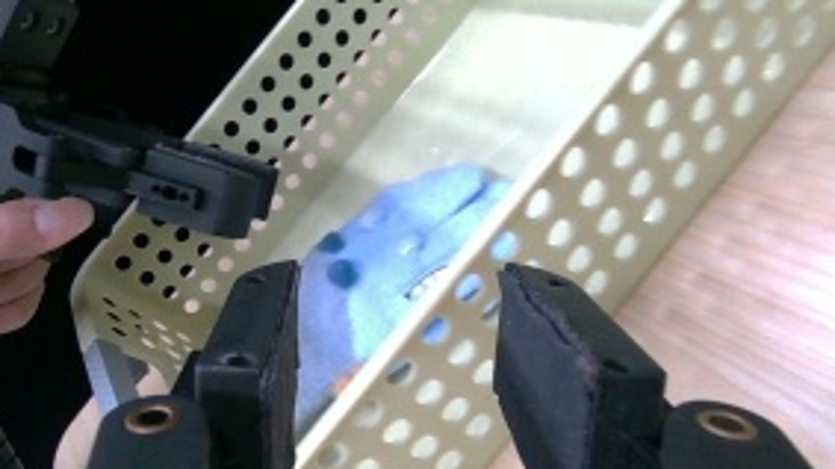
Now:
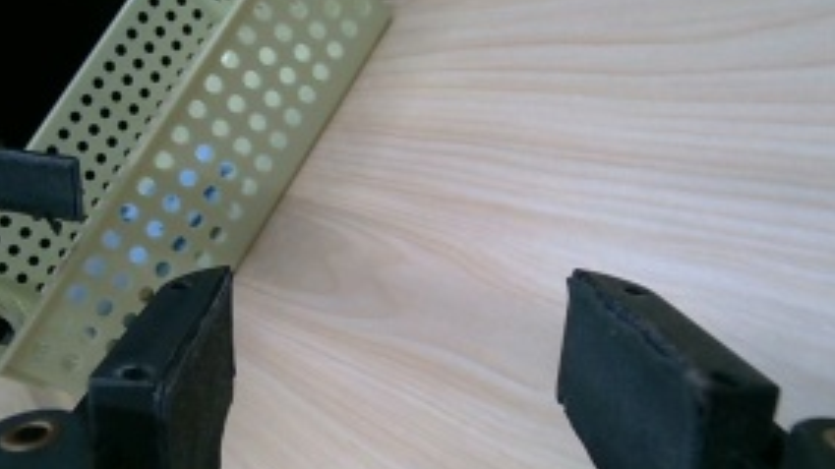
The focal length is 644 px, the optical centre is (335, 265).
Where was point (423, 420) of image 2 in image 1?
out of view
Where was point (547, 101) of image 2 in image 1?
out of view
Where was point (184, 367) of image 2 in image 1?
on the gripper
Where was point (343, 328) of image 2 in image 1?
out of view
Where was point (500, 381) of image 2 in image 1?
out of view
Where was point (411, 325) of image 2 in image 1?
out of view
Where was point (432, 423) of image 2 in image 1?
out of view
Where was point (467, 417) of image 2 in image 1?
out of view
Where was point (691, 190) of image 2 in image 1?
out of view
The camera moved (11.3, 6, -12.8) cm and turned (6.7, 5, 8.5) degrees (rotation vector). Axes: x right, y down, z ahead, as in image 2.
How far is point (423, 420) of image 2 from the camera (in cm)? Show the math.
Same point in image 1: out of view, so can't triangulate
Estimated depth ≈ 22.2 cm
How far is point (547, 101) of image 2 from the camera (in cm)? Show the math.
Same point in image 1: out of view, so can't triangulate
Estimated depth ≈ 25.6 cm
